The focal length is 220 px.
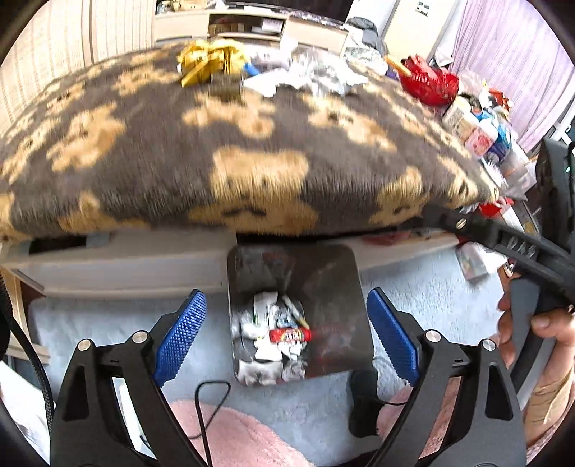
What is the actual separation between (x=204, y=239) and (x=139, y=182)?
0.567 ft

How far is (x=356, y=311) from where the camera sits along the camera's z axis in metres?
0.298

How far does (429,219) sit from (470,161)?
0.361 m

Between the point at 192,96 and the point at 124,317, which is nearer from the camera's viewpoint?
the point at 192,96

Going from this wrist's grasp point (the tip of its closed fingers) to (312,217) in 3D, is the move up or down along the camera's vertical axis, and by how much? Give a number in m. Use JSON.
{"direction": "up", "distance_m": 0.049}

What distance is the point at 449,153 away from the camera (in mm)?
305

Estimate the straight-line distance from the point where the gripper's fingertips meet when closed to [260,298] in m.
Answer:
0.359

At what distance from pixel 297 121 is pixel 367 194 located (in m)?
0.107

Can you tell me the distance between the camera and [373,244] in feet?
1.779

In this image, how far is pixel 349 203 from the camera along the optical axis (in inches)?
8.60

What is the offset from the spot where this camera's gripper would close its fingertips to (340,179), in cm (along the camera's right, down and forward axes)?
(4.7, -8.2, 6.2)

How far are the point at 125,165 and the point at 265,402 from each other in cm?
50.0

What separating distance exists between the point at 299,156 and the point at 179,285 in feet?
1.179

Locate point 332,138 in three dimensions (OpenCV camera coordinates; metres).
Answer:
(0.047, -0.098, 0.216)

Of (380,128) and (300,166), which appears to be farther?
(380,128)

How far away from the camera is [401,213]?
0.903 ft

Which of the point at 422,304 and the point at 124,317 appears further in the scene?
the point at 422,304

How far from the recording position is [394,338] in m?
0.077

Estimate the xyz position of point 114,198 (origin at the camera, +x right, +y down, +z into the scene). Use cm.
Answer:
(-13.8, -2.6, 13.4)

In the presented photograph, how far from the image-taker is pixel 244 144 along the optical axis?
180mm

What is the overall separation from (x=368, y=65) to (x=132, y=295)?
6.225ft

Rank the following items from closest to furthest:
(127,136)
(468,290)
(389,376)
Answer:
(127,136), (389,376), (468,290)

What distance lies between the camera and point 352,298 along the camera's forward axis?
0.306 metres

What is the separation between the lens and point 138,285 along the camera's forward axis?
0.369 metres

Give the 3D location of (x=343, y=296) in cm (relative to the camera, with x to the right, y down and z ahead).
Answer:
(8.0, 9.5, 30.5)

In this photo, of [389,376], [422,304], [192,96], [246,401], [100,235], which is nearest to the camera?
[192,96]

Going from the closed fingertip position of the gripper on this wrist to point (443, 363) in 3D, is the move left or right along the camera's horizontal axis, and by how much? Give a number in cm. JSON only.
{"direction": "right", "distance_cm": 5.3}
